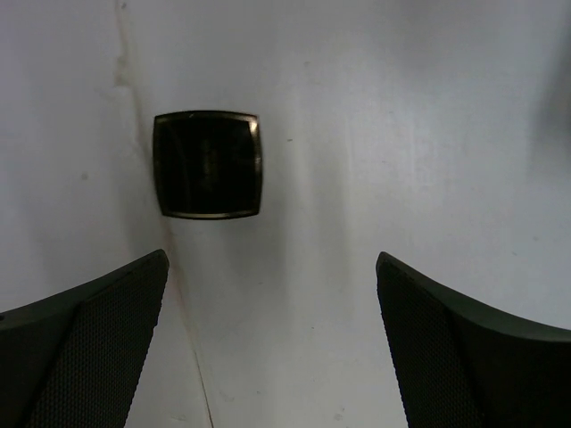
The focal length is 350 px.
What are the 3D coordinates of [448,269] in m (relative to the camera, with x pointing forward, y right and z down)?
(0.251, 0.117, 0.036)

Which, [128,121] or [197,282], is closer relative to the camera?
[128,121]

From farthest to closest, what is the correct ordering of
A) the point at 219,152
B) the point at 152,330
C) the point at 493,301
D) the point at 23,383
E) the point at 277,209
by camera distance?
the point at 493,301 → the point at 277,209 → the point at 219,152 → the point at 152,330 → the point at 23,383

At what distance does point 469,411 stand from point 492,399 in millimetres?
11

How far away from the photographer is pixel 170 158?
0.690 feet

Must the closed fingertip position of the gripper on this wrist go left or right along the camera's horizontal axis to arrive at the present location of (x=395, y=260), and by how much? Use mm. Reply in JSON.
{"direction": "right", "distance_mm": 47}

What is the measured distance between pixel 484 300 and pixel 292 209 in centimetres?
16.0

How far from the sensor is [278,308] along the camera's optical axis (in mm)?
254

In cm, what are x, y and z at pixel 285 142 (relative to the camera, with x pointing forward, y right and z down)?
(22.6, 0.0, -5.0)

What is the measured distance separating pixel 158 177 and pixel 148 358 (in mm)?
138

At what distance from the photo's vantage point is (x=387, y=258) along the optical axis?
13.6 cm

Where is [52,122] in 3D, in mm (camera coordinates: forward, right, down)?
(216, -146, -61)

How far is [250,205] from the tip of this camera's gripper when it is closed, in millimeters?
77

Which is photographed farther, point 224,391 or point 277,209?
point 224,391

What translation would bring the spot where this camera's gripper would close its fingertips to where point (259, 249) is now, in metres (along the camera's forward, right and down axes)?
(0.093, -0.012, 0.004)

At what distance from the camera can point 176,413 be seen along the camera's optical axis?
0.269 metres

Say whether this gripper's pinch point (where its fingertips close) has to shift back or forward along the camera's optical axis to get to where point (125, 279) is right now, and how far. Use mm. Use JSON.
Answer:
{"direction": "back", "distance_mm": 40}

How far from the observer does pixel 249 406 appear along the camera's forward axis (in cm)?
27.4

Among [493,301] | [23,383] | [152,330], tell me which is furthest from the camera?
[493,301]

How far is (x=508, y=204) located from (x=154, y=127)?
0.240m

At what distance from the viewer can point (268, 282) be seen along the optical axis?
0.249 meters

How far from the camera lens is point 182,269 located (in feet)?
0.803

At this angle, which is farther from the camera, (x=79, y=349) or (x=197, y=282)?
(x=197, y=282)

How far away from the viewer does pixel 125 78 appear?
0.212 m

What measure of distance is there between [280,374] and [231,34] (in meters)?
0.240

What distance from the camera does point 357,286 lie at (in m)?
0.252

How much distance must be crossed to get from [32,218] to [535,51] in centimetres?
34.3
